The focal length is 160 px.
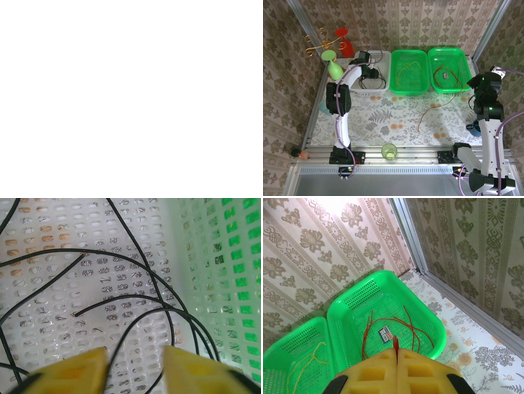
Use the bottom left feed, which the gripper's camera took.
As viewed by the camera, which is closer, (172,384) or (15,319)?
(172,384)

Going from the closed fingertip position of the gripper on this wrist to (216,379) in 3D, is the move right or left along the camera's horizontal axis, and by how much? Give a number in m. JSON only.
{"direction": "right", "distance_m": 0.030}

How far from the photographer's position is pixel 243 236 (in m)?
0.109

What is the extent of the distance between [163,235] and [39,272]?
5.08 inches

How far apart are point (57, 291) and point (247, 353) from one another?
0.169 m

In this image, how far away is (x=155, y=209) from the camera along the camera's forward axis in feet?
0.548

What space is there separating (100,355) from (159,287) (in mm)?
105

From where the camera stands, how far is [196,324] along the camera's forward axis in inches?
6.36

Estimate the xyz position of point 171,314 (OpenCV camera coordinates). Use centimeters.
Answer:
(4.1, 1.9, 16.7)

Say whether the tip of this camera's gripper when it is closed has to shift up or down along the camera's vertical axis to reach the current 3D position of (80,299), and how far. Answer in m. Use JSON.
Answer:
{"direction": "up", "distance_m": 0.032}

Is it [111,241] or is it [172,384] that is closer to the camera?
[172,384]

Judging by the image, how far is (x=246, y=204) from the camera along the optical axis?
0.104 metres

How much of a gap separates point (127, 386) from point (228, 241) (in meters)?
0.158

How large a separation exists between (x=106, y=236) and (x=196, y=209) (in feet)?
0.285

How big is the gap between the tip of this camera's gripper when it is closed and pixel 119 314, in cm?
6.9

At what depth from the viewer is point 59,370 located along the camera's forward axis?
68 millimetres

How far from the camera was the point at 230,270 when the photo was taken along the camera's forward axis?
122 millimetres

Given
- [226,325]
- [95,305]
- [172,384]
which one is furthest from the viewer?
[95,305]

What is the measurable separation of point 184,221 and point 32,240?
0.480 ft

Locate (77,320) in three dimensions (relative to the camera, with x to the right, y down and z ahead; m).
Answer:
(-0.053, 0.024, 0.153)

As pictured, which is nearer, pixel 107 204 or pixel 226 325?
pixel 226 325

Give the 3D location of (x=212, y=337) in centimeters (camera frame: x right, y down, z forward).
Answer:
(7.6, 3.9, 14.9)

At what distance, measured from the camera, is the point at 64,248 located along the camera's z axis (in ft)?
0.490

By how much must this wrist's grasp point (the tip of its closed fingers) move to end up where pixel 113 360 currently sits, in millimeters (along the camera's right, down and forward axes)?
(-20, 29, 64)

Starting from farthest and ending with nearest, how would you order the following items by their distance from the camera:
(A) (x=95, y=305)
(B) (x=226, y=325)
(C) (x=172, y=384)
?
(A) (x=95, y=305) → (B) (x=226, y=325) → (C) (x=172, y=384)

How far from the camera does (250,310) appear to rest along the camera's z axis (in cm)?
11.3

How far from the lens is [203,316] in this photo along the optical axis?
0.510 feet
